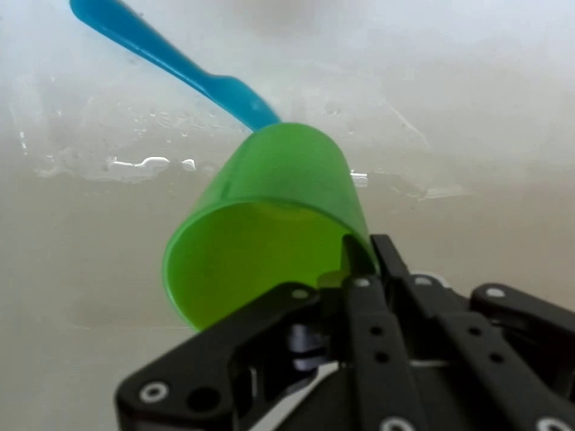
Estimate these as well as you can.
1. how much deeper in the frame is the spot at pixel (x=314, y=30) than the tapered green plastic cup near (x=269, y=186)
(Unit: millimeters) Digits only.
150
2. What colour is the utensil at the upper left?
Blue
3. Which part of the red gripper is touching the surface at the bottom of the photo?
The gripper at the bottom of the photo is black, not red.
4. For this image, determine the depth of the spot at pixel (x=221, y=24). (Unit: millimeters) Digits only.
283
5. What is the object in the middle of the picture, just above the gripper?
It is a plastic cup lying on its side.
6. The spot at pixel (x=378, y=217) — depth? (Unit: millimeters) Digits only.
380
